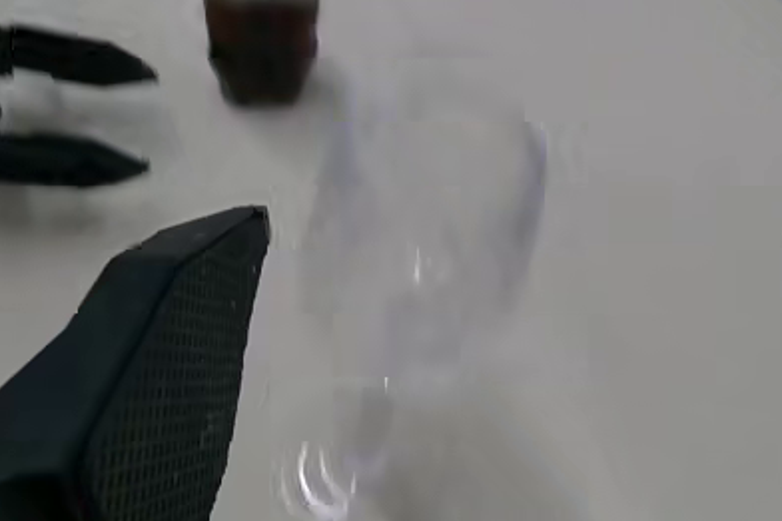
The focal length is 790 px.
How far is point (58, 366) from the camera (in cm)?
6.3
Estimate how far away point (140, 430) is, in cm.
6.5
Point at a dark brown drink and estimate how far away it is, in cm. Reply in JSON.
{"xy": [264, 22], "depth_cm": 44.5}
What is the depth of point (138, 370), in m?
0.064
